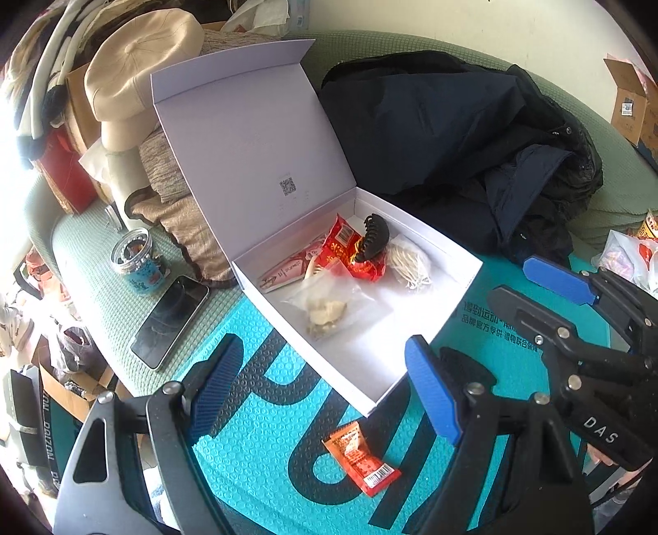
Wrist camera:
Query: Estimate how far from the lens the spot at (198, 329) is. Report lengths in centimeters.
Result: It's about 29.4 centimeters away.
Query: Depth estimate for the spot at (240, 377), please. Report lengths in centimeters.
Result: Maybe 25.1 centimeters.
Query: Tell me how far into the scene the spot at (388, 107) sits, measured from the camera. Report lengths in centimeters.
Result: Around 28.1 centimeters.
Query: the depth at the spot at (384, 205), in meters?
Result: 0.361 meters.
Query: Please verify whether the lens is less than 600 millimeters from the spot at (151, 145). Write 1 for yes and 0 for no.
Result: 1
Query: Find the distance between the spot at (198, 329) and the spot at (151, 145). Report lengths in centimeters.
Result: roughly 28.3 centimeters
